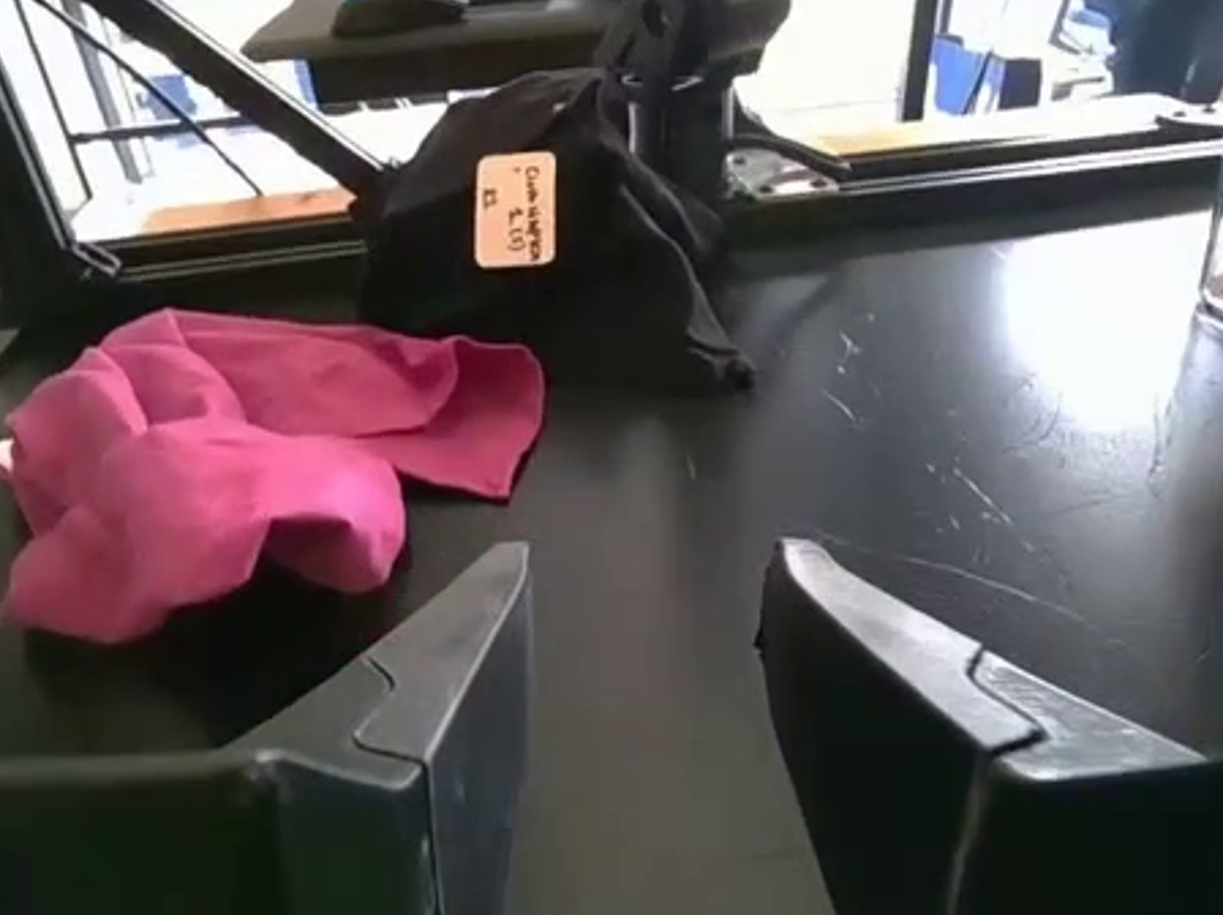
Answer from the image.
Input: need width of the paper label located at (516, 208)
1: 0.053m
2: 0.035m
Output: 2
Input: At what distance from the camera does the paper label located at (516, 208) appear?
1: 0.221m
2: 0.381m
Output: 2
Input: What would the paper label located at (516, 208) measure tip to tip?
1: 0.050m
2: 0.025m
3: 0.035m
Output: 1
Input: What is the direct line distance between the magenta towel located at (232, 453) and the paper label located at (516, 208)?
1: 0.367m
2: 0.172m
Output: 2
